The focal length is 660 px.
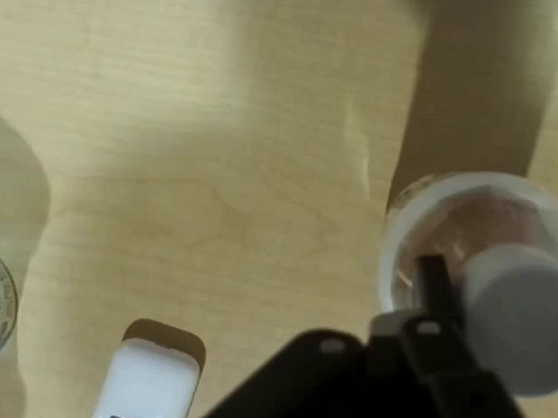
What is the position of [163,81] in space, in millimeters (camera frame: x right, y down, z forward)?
(-58, -65, 358)

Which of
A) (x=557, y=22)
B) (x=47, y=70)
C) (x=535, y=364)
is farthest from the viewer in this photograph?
(x=47, y=70)

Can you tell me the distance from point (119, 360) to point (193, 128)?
0.402 ft

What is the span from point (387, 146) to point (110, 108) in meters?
0.144

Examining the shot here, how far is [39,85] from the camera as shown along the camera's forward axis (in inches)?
14.43

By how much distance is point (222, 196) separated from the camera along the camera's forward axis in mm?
355

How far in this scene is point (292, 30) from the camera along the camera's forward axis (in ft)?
1.146

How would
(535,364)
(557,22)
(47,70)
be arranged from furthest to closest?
(47,70) → (557,22) → (535,364)

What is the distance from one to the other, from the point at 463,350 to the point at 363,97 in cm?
24.4

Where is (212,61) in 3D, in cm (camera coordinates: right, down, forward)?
(-3.3, -7.6, 35.5)

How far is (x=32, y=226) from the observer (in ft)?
1.207

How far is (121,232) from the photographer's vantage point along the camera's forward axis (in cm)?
36.2

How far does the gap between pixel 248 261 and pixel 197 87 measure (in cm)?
9.4

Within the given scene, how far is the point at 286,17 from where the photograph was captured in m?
0.350

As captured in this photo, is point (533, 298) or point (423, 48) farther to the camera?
point (423, 48)

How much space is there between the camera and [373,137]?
34.4 cm

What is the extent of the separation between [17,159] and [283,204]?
0.451 feet

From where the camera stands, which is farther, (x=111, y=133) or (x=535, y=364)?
(x=111, y=133)

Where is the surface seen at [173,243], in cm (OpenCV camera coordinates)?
(-5.4, 1.8, 35.9)

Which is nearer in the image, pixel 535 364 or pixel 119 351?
pixel 535 364

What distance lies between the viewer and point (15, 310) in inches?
14.42

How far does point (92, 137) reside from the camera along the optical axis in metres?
0.364

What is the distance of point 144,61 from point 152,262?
0.339ft
